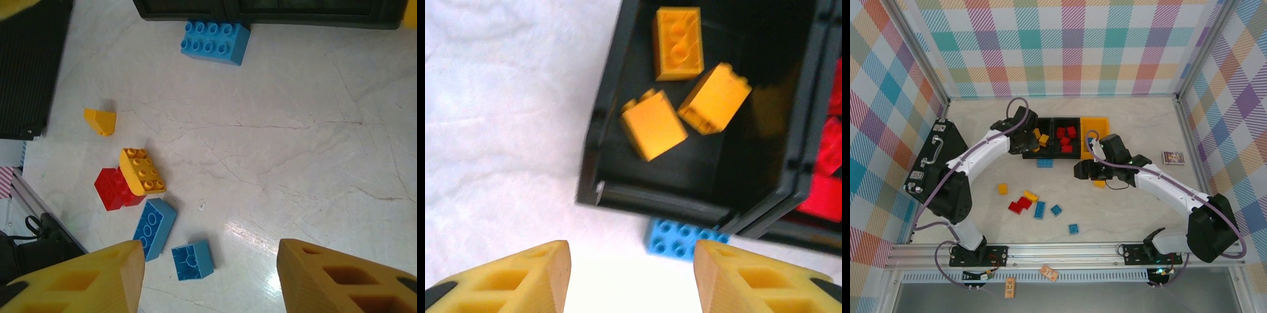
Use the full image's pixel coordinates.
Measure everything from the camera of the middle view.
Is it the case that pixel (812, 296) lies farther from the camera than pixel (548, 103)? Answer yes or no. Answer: No.
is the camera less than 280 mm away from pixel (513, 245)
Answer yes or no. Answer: Yes.
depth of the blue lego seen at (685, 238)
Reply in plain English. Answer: 197 mm, roughly.
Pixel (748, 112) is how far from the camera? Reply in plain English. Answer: Approximately 190 mm.
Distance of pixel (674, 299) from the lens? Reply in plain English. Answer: It's 218 mm away.
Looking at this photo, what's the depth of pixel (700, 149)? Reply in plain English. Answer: 216 mm, roughly.
